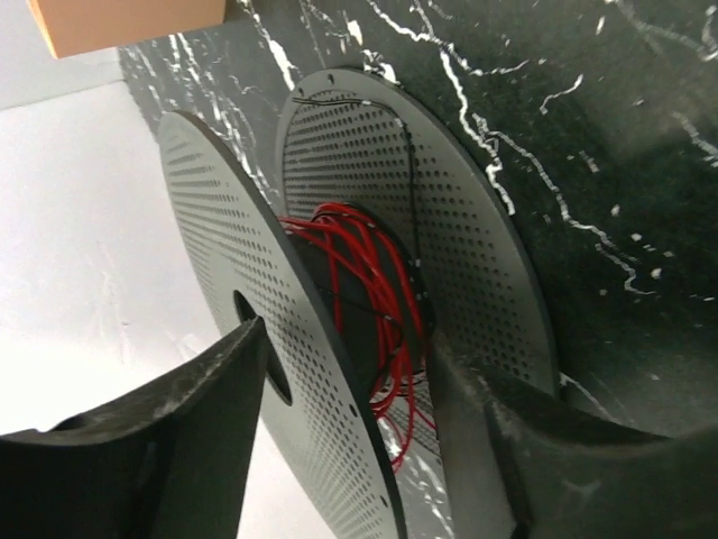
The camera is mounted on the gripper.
Along the optical axis, the spot at pixel <44, 147> is offset behind the spot at pixel <495, 233> by 0.466 m.
The range from the camera to the spot at pixel <90, 303> is 0.564 m.
Taking depth into account, the spot at pixel <90, 303> and the spot at pixel <448, 508> are 0.477 m apart.
The estimated depth of the spot at pixel <168, 327> from the camera is 0.576 m.
Looking through the camera, the spot at pixel <228, 63> is about 0.289 m away.
The image puts the spot at pixel <448, 508> at a depth of 0.277 m.
From the lens, the spot at pixel <699, 108> is about 0.091 m away.
